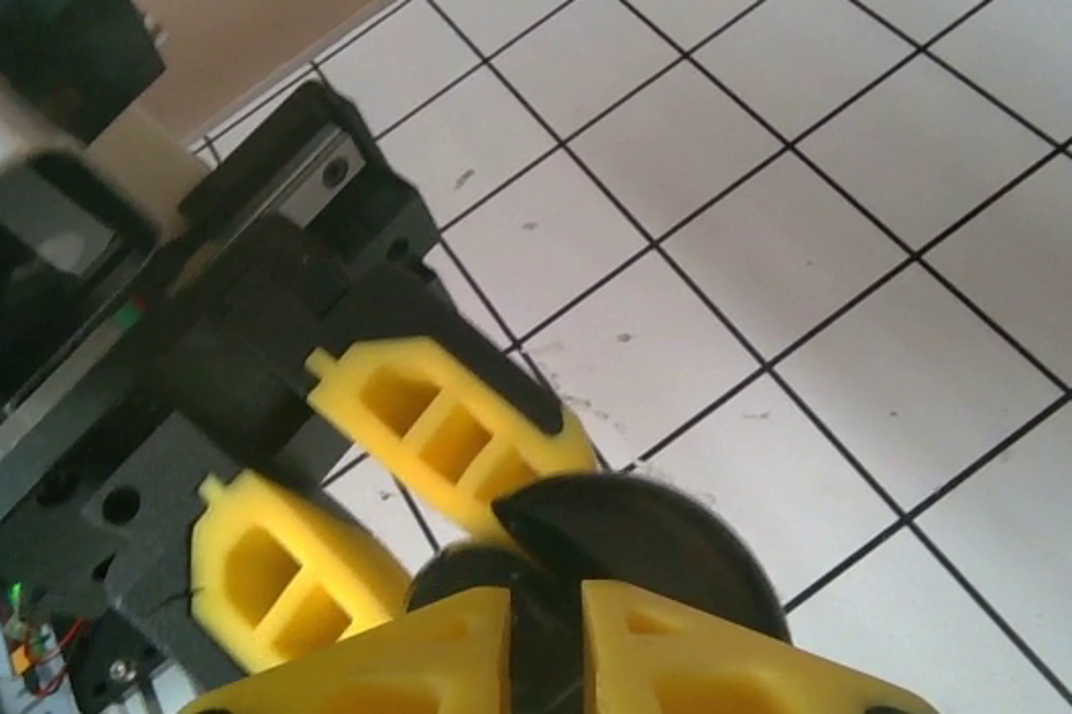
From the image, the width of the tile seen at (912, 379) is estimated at 3.7 inches.
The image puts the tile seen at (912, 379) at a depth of 15.9 inches.
